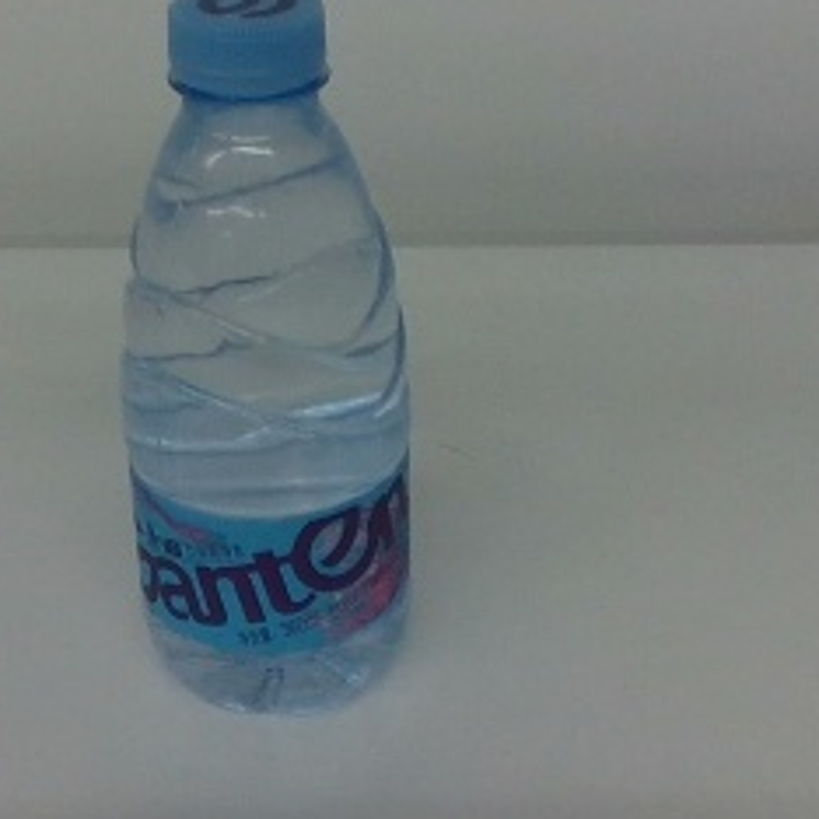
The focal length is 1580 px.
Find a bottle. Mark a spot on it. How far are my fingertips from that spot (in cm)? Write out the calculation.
Where the fingertips would meet: at (417, 781), depth ≈ 11.9 cm
Bottle: at (267, 411), depth ≈ 31.8 cm
Forward = object depth - fingertip depth = 31.8 - 11.9 = 19.9 cm
Right of the fingertips ≈ -1.8 cm
Down from the fingertips ≈ -2.1 cm
Straight-line distance = √(forward² + right² + down²) = √(19.9² + (-1.8)² + (-2.1)²) = 20.1 cm
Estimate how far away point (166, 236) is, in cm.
31.1
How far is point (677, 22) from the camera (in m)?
0.585
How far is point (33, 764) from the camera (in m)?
0.359
